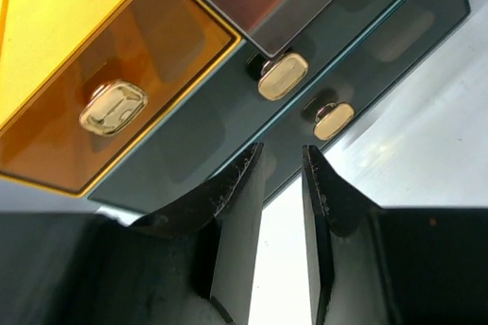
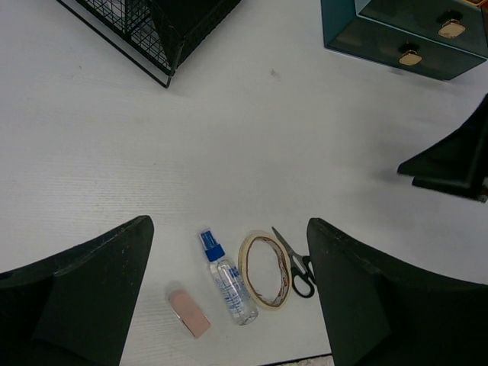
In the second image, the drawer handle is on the right.
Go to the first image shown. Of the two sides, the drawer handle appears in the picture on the left.
